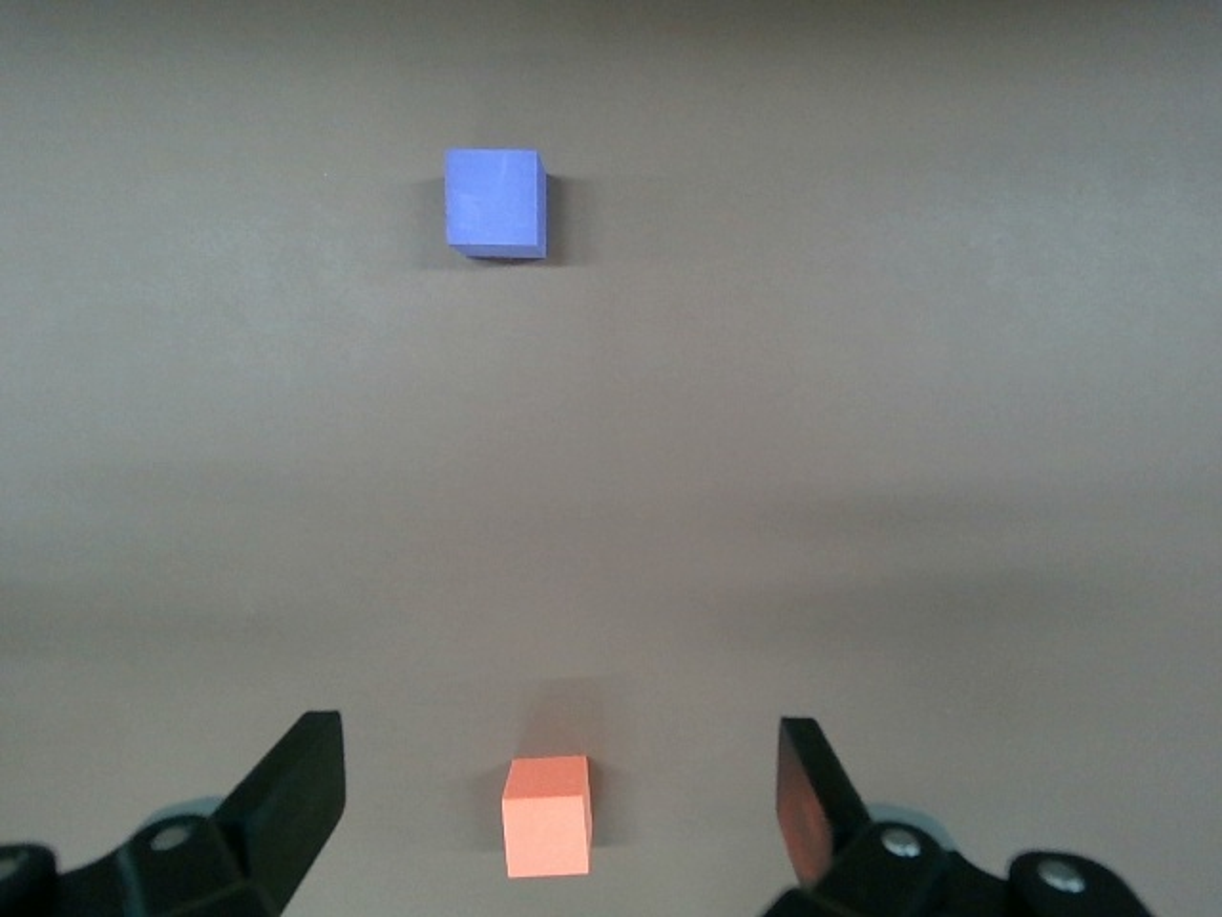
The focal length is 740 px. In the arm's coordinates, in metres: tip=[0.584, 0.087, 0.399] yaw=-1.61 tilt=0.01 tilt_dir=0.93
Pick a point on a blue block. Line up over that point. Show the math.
Blue block: pixel (493, 186)
Going straight down, the gripper lands at: (601, 482)
Offset right in the image: about -0.064 m
Offset up in the image: about 0.203 m
Image right, in the arm's axes = (cos(yaw), sin(yaw)) = (cos(-1.61), sin(-1.61)) = (-0.039, -0.999)
Image up, in the arm's axes = (-sin(yaw), cos(yaw)) = (0.999, -0.039)
Move = offset right * image right + offset up * image up = -0.064 * (-0.039, -0.999) + 0.203 * (0.999, -0.039) = (0.205, 0.056) m
Target = tip + move = (0.584, 0.087) + (0.205, 0.056) = (0.789, 0.143) m
Distance to move = sqrt(0.205^2 + 0.056^2) = 0.213 m
Lined up to begin with (within 0.02 m)? 0.213 >= 0.02, so no
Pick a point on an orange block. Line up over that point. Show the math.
Orange block: pixel (545, 801)
Going straight down, the gripper lands at: (601, 482)
Offset right in the image: about -0.045 m
Offset up in the image: about -0.229 m
Image right, in the arm's axes = (cos(yaw), sin(yaw)) = (cos(-1.61), sin(-1.61)) = (-0.039, -0.999)
Image up, in the arm's axes = (-sin(yaw), cos(yaw)) = (0.999, -0.039)
Move = offset right * image right + offset up * image up = -0.045 * (-0.039, -0.999) + (-0.229) * (0.999, -0.039) = (-0.227, 0.054) m
Target = tip + move = (0.584, 0.087) + (-0.227, 0.054) = (0.357, 0.141) m
Distance to move = sqrt((-0.227)^2 + 0.054^2) = 0.233 m
Lined up to begin with (within 0.02 m)? 0.233 >= 0.02, so no
